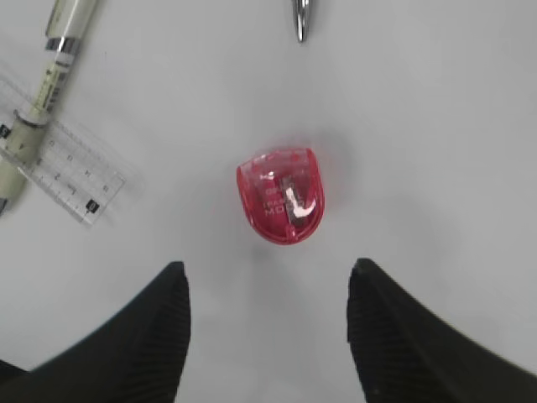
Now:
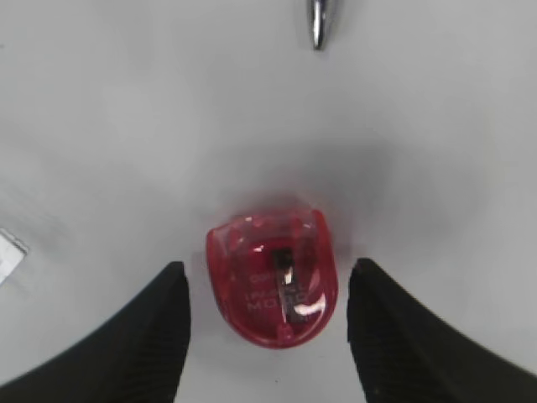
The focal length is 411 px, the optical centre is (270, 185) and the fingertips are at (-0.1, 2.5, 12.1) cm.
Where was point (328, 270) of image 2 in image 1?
[317, 185]
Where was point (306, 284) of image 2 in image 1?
[303, 195]
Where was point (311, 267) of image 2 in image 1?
[306, 184]
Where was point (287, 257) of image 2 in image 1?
[289, 178]
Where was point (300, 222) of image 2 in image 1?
[298, 156]
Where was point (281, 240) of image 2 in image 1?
[285, 168]
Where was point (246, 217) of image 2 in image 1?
[261, 155]
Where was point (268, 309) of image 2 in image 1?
[278, 213]
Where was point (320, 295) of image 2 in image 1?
[312, 202]
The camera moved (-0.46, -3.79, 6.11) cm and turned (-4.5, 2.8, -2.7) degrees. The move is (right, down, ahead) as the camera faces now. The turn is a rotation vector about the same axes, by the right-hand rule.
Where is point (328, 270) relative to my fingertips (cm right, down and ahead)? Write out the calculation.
In image 1: (317, 185)
Lens distortion: small
Corrected for the turn = (317, 185) rotated by (4.5, -2.8, 2.7) degrees = (298, 154)
Shift in y = 154 - 270 = -116 px
Pixels from centre = 154 - 185 = -31 px
Depth = (focal length * move down - pixels from centre * move ahead) / shift = (411 * (-3.79) - (-31) * 6.11) / (-116) = (-1557.69 - (-189.41)) / (-116) = -1368.28 / (-116) = 11.8 cm
Right of the camera = (x - centre x) * depth / focal length = (328 - 270) * 11.8 / 411 = 1.7 cm
Down from the camera = (y - centre y) * depth / focal length = (270 - 185) * 11.8 / 411 = 2.4 cm
From the fingertips = (right, down, depth) - fingertips = (1.7, 2.4, 11.8) - (-0.1, 2.5, 12.1) = (1.8, -0.1, -0.3) cm
Is that point where the fingertips would close? yes
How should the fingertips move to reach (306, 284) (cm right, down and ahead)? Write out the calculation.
In image 1: (303, 195)
Lens distortion: small
Corrected for the turn = (303, 195) rotated by (4.5, -2.8, 2.7) degrees = (283, 164)
Shift in y = 164 - 284 = -120 px
Pixels from centre = 164 - 185 = -21 px
Depth = (focal length * move down - pixels from centre * move ahead) / shift = (411 * (-3.79) - (-21) * 6.11) / (-120) = (-1557.69 - (-128.31)) / (-120) = -1429.38 / (-120) = 11.9 cm
Right of the camera = (x - centre x) * depth / focal length = (306 - 270) * 11.9 / 411 = 1.0 cm
Down from the camera = (y - centre y) * depth / focal length = (284 - 185) * 11.9 / 411 = 2.9 cm
From the fingertips = (right, down, depth) - fingertips = (1.0, 2.9, 11.9) - (-0.1, 2.5, 12.1) = (1.1, 0.4, -0.2) cm
Is that point where the fingertips would close? yes
